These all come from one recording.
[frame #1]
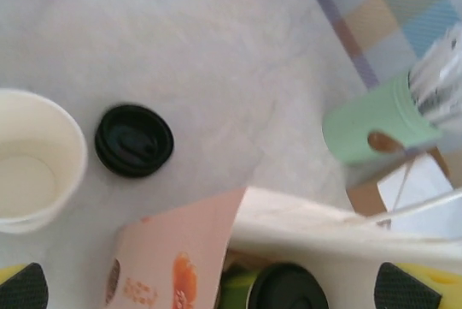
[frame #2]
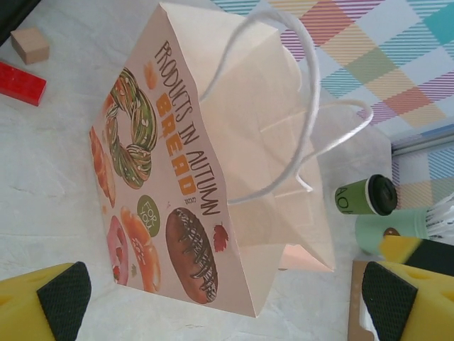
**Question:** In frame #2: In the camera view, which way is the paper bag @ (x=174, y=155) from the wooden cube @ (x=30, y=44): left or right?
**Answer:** right

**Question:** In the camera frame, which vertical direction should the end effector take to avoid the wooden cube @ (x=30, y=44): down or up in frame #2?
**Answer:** down

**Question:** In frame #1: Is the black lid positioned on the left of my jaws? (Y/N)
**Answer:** Y

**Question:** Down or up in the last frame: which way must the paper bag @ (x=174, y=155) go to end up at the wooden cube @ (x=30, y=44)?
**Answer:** up

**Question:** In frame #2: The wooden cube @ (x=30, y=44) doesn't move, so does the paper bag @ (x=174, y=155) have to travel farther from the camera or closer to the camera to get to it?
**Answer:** farther

